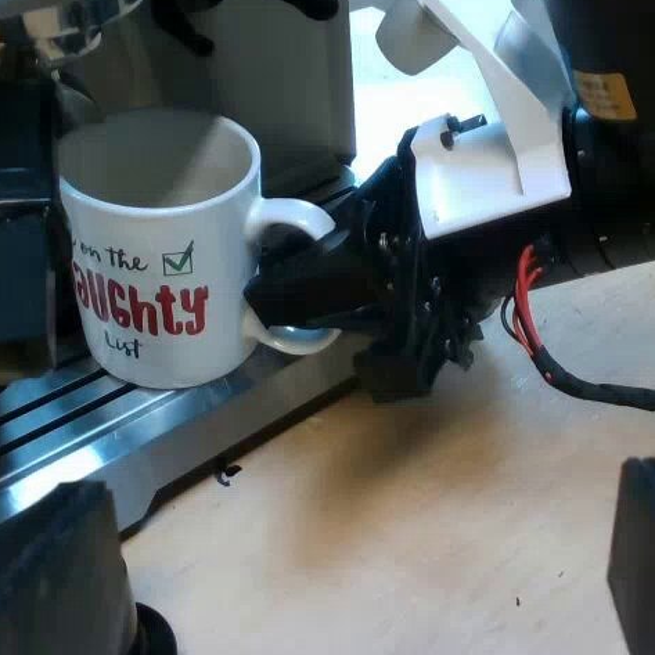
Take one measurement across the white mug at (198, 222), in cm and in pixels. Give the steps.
Actual size: about 11.5 cm
Endpoints: (181, 110), (222, 376)
Size in the image = sqrt((222 - 181)^2 + (376 - 110)^2) = 269 px
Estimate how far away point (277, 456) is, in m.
0.415
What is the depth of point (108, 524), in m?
0.114
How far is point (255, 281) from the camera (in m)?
0.336
